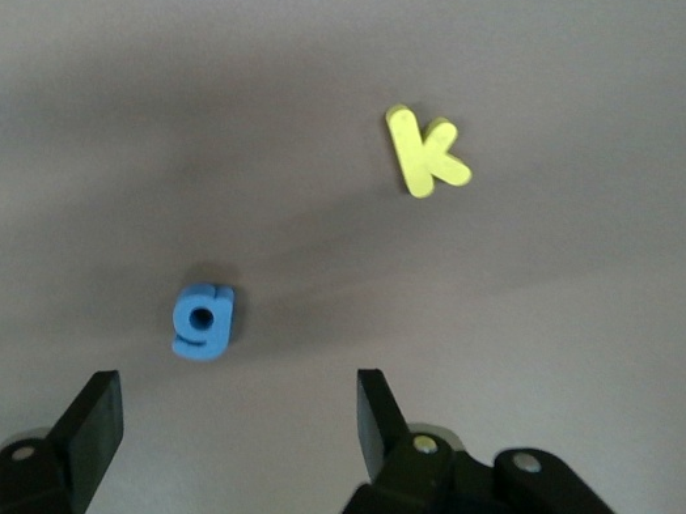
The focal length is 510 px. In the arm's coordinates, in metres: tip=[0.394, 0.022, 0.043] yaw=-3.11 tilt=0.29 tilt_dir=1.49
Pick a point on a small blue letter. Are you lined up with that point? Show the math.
Small blue letter: pixel (204, 310)
Where the gripper would land: (248, 300)
Error right in the image ≈ -0.018 m
Error up in the image ≈ -0.003 m
Image right, in the arm's axes = (cos(yaw), sin(yaw)) = (cos(-3.11), sin(-3.11)) = (-1.000, -0.032)
Image up, in the arm's axes = (-sin(yaw), cos(yaw)) = (0.032, -1.000)
Move = error right × image right + error up × image up = -0.018 × (-1.000, -0.032) + (-0.003) × (0.032, -1.000) = (0.018, 0.004) m
Goal = tip + move = (0.394, 0.022) + (0.018, 0.004) = (0.412, 0.026) m
Length of the move = √(0.018² + 0.004²) = 0.018 m
Lined up (within 0.02 m)? 0.018 < 0.02, so yes
